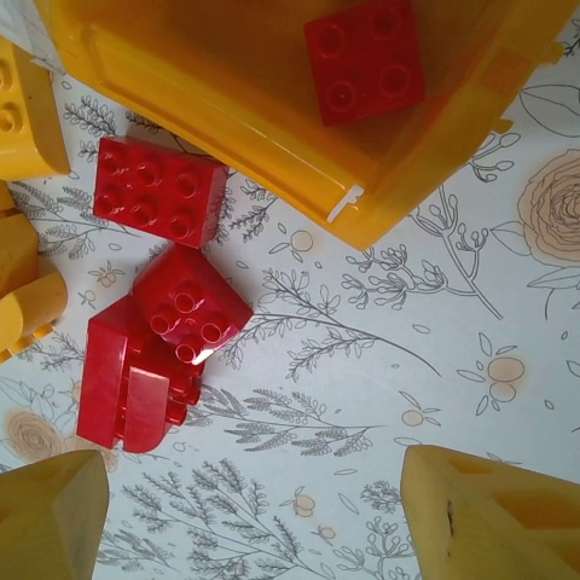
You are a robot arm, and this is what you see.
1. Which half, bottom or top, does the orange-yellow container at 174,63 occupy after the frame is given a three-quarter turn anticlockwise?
Top
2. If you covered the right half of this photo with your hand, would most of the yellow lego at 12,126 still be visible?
Yes
